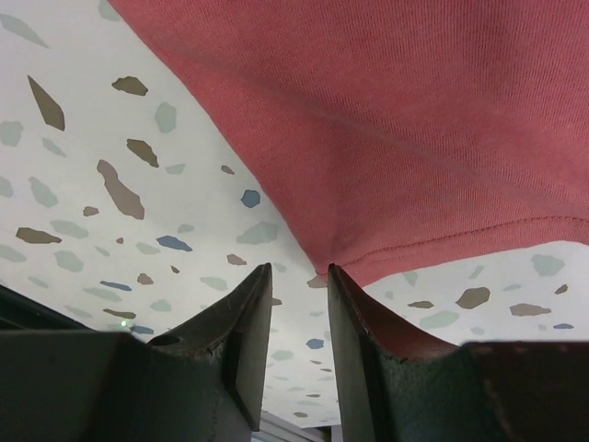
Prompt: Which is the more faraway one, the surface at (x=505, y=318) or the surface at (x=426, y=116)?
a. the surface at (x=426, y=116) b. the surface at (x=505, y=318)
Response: b. the surface at (x=505, y=318)

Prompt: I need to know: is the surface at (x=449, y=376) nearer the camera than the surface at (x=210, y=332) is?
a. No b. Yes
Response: b. Yes

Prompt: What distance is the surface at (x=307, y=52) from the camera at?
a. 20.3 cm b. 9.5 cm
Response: b. 9.5 cm

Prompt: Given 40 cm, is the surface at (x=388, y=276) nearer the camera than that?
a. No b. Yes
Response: b. Yes

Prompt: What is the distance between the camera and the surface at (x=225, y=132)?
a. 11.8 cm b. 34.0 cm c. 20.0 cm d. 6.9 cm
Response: a. 11.8 cm

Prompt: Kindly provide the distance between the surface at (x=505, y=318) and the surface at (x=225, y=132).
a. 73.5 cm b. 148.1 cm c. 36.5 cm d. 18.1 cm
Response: d. 18.1 cm

